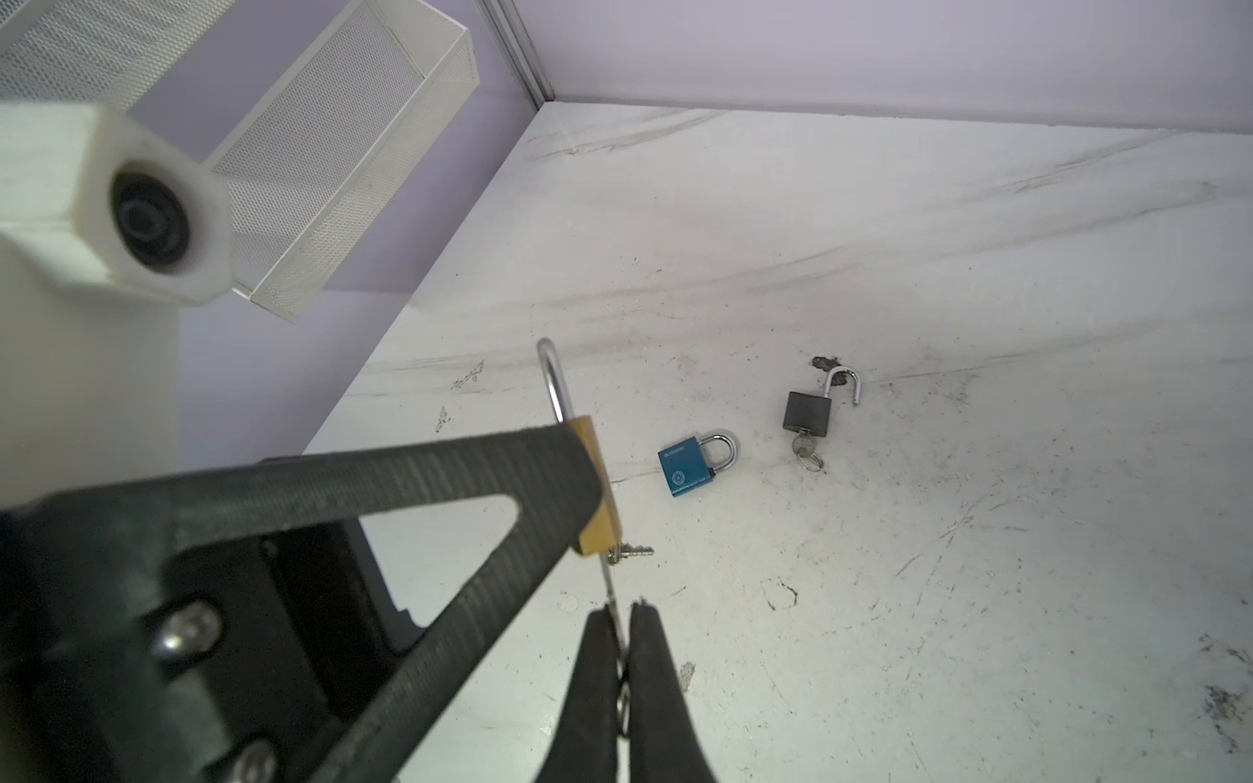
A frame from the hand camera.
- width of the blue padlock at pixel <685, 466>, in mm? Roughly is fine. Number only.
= 36
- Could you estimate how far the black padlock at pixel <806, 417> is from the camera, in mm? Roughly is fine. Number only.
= 345
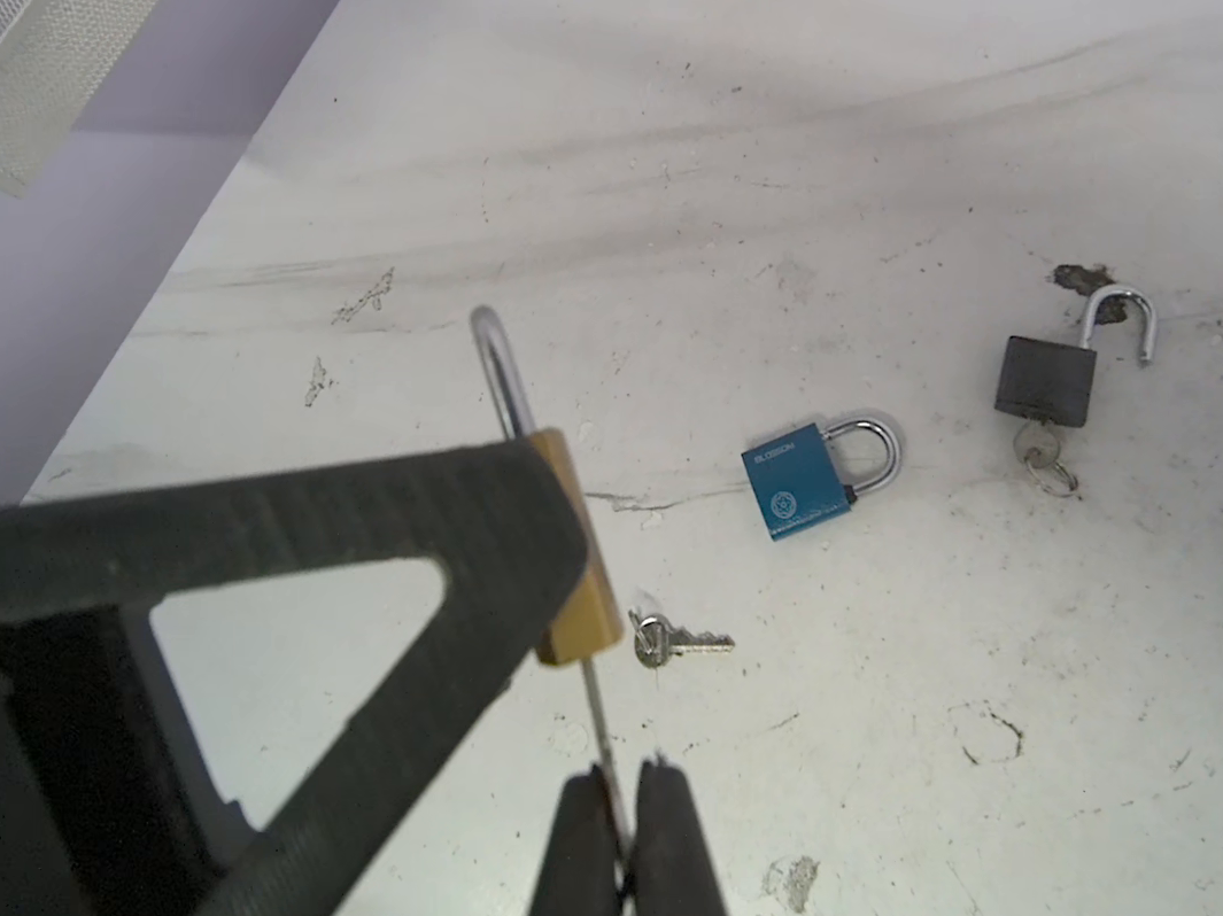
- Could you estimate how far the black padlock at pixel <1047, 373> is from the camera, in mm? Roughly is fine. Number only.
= 305
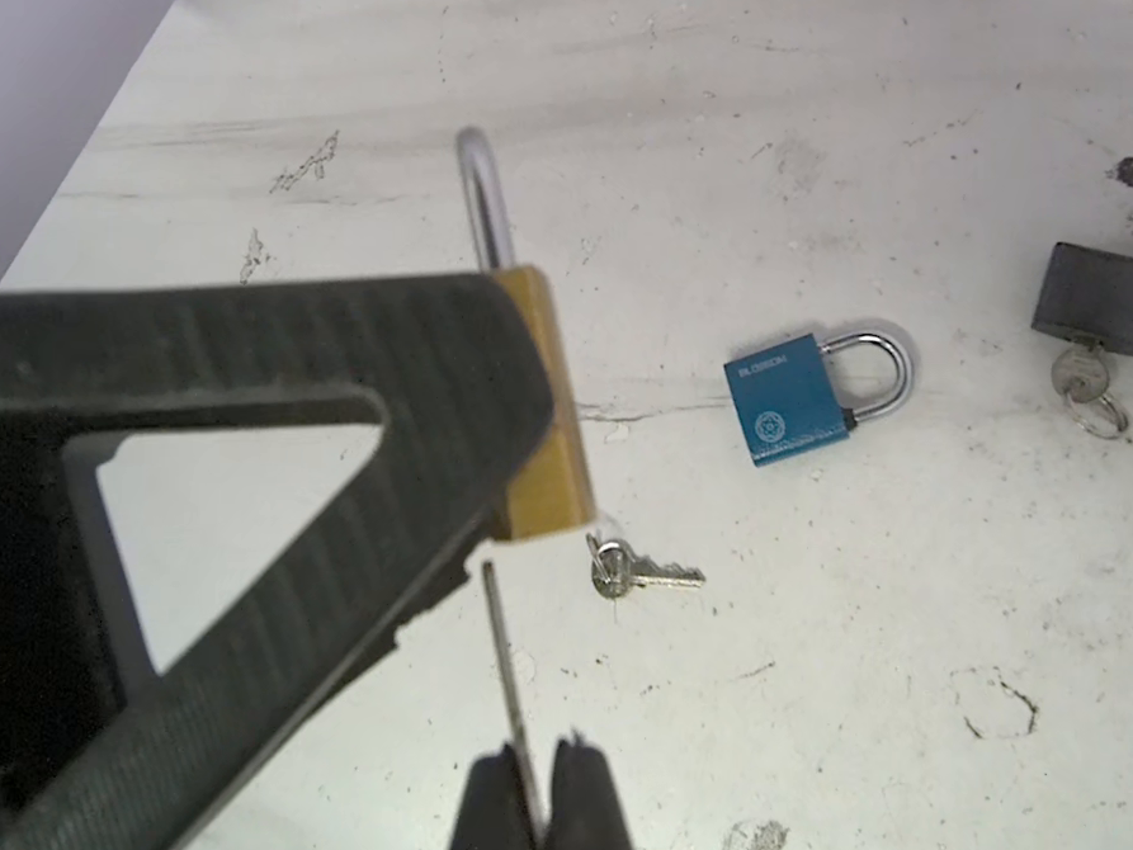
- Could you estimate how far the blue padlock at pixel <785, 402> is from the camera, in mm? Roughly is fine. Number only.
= 306
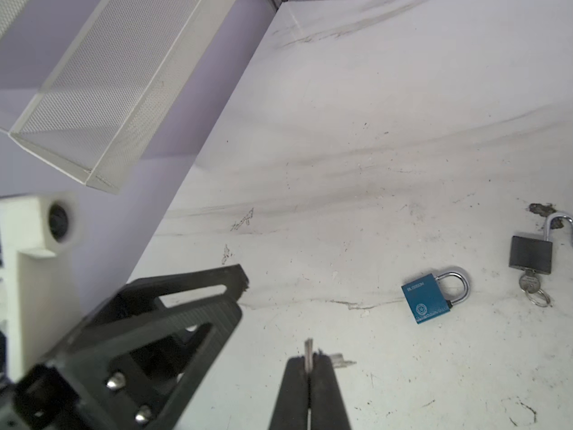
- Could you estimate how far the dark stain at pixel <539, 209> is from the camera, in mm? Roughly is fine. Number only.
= 306
